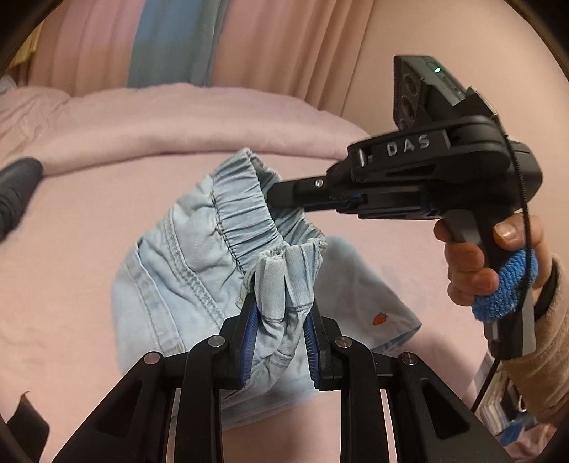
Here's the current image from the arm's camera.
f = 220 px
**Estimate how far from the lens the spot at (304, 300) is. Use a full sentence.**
The z-distance from the camera to the spot at (304, 300) is 111 mm.

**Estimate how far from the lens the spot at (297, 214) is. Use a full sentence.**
The z-distance from the camera to the spot at (297, 214) is 159 mm.

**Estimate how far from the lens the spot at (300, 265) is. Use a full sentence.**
The z-distance from the camera to the spot at (300, 265) is 115 mm.

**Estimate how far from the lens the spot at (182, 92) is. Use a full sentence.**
The z-distance from the camera to the spot at (182, 92) is 699 mm.

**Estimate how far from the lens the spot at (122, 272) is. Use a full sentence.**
The z-distance from the camera to the spot at (122, 272) is 167 mm.

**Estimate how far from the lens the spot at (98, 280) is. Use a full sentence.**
The z-distance from the camera to the spot at (98, 280) is 181 mm.

